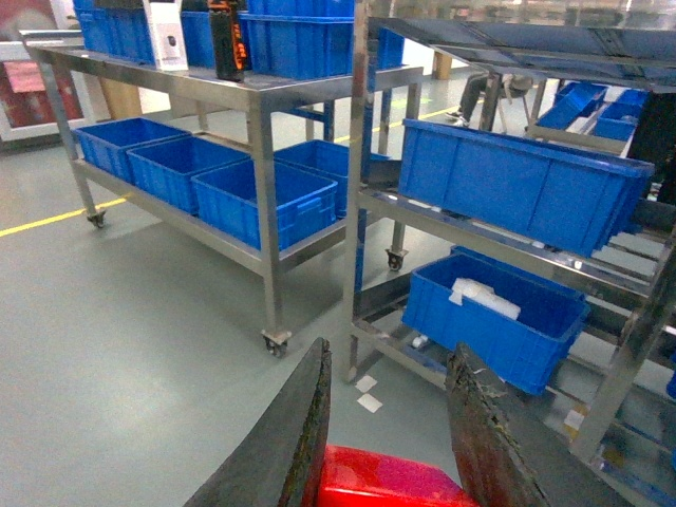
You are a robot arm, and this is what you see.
what's the real distance the red block at [386, 481] to the spot at pixel [522, 183]
Use m. No need to be exact. Reply in plain English.
Answer: Roughly 0.86 m.
closer to camera: the shelf at [511, 249] or the red block at [386, 481]? Reply in plain English.
Answer: Pretty sure it's the red block.
Which one is more in the foreground, the spot at pixel [416, 198] or the spot at pixel [109, 25]? Reply in plain English.
Answer: The spot at pixel [416, 198] is the nearer one.
What's the range from the camera to the spot at pixel [540, 350] (m)? No need to be exact. Reply in plain English.
Answer: Its depth is about 1.01 m.
i need the depth for the spot at pixel [86, 193]
Use m. No need to be exact. Reply in plain English.
Answer: Depth: 2.20 m.
What depth would a depth sensor at the camera report for the spot at pixel [294, 240] (m)? No need to be exact. Reply in plain English.
Answer: Looks like 1.40 m.
